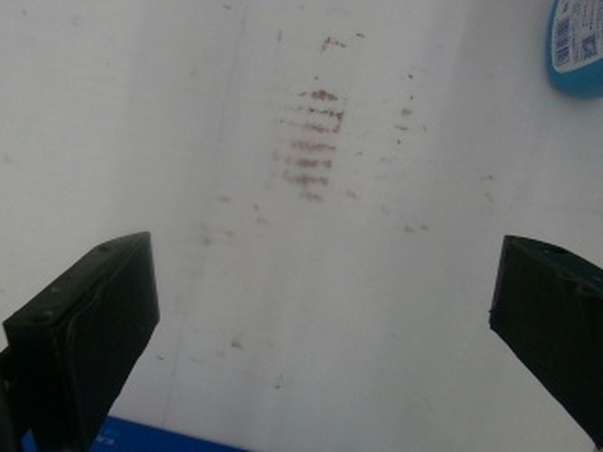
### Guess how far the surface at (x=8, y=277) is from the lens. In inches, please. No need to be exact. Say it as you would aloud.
eleven inches

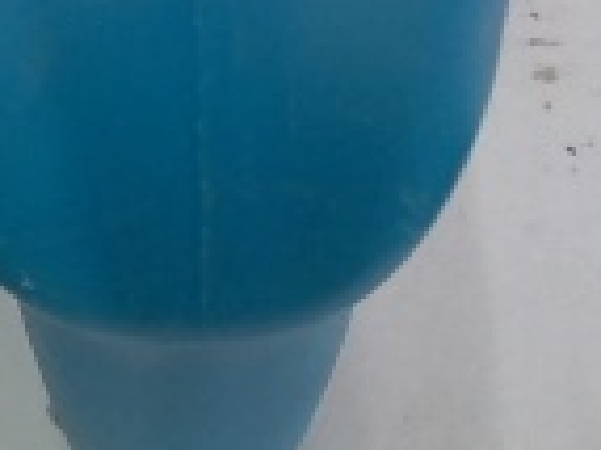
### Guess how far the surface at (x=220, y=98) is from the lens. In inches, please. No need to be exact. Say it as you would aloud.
two inches

